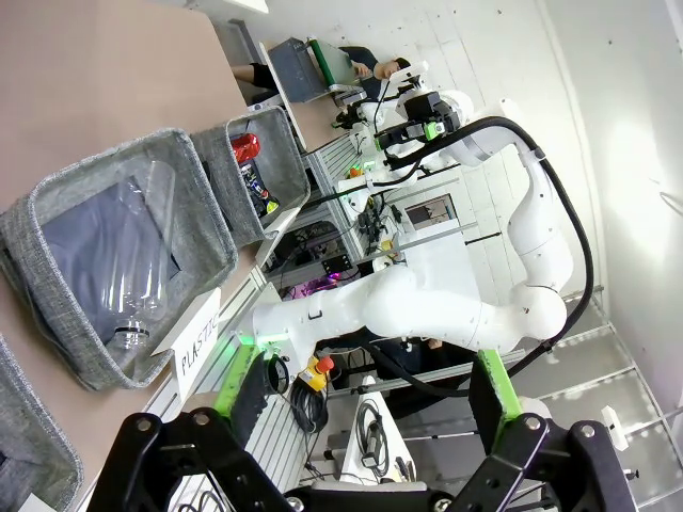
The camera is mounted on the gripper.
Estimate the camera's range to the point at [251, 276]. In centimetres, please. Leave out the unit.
98.6
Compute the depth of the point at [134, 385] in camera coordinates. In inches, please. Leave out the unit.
12.5
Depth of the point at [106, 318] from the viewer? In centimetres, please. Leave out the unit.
39.5
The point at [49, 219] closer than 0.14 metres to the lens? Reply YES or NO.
NO
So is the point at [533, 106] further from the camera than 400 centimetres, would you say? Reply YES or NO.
NO
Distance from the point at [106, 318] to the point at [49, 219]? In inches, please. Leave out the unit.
5.3
